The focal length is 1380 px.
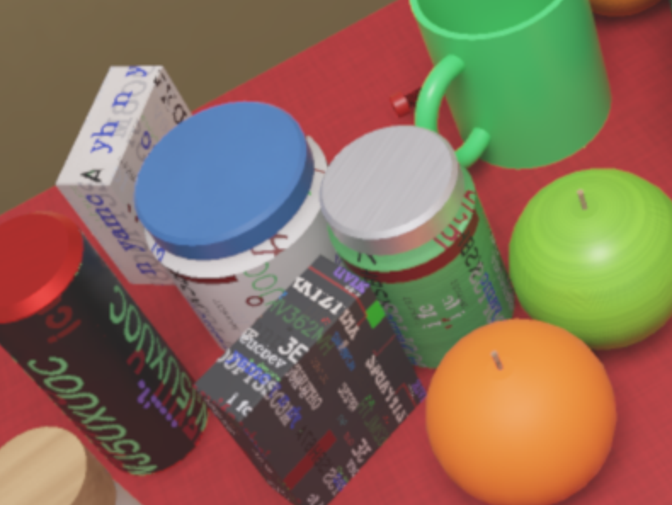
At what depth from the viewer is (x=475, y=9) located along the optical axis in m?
0.674

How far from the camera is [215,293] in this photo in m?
0.588

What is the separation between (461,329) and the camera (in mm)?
581

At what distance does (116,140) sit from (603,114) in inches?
9.10

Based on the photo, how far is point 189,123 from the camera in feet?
2.001

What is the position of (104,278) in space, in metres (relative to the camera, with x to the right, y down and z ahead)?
(-0.092, 0.010, 0.550)

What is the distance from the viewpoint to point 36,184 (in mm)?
1125

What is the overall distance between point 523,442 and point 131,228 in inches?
9.36

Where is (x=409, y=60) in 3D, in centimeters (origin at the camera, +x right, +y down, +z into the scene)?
(3.9, -10.2, 73.3)

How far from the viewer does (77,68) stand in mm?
1066

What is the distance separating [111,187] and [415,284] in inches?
6.31

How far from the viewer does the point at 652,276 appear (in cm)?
53.7

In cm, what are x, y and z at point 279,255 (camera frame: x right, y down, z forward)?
(-2.3, 0.1, 57.5)

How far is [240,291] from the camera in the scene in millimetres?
585

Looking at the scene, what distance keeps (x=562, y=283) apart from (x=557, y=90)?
0.120 meters

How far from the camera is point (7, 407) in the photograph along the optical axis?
26.65 inches
